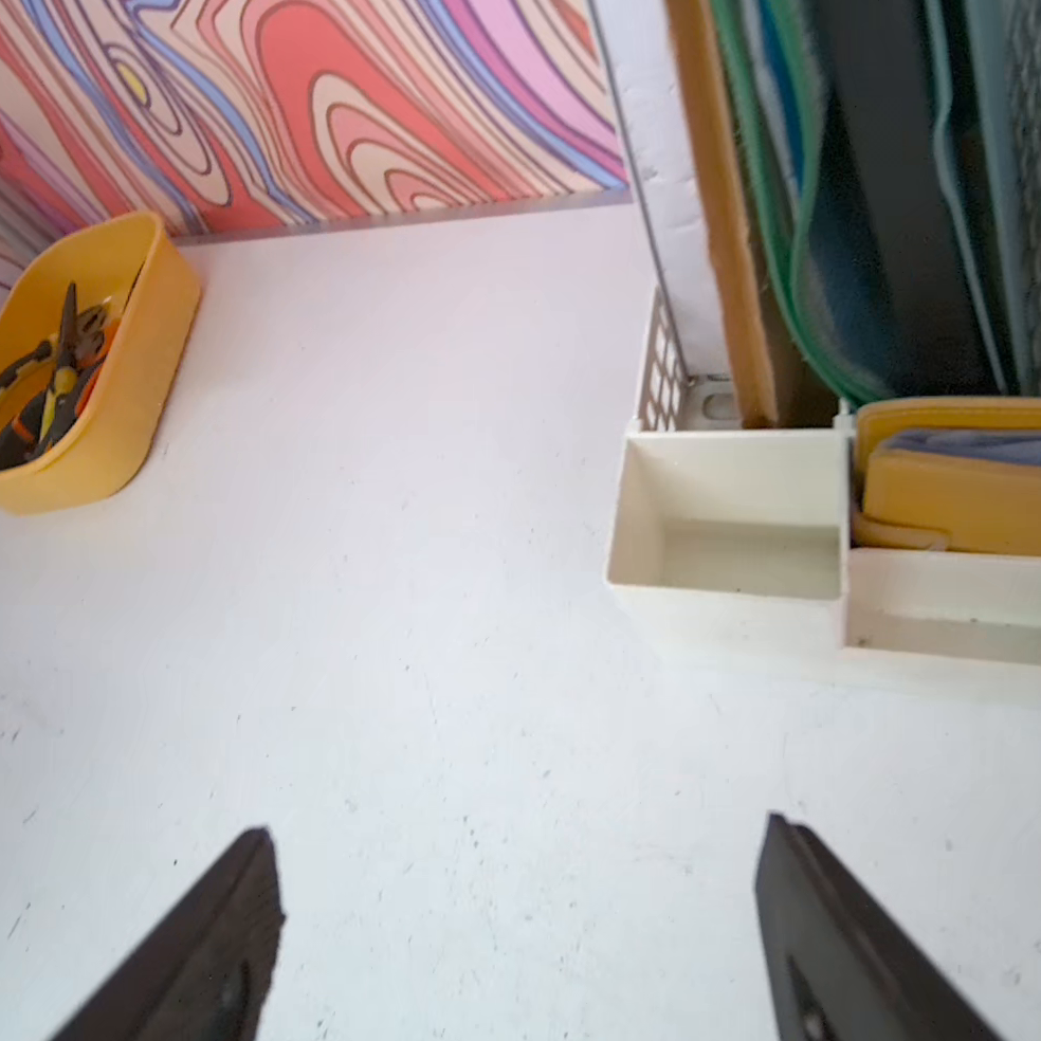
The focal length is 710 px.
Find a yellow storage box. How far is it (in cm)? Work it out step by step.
Pixel: (80, 468)
Edge pixels: (7, 510), (159, 216)
Size in pixels = sqrt((159 - 7)^2 + (510 - 216)^2) = 331 px
Actual size ≈ 25.1 cm
Distance from the camera = focal length * actual size / size in pixels = 710 * 25.1 / 331 = 53.8 cm
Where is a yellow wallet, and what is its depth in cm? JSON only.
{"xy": [934, 503], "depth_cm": 24.3}
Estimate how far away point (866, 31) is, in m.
0.178
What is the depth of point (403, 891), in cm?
32.5
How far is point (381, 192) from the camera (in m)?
0.600
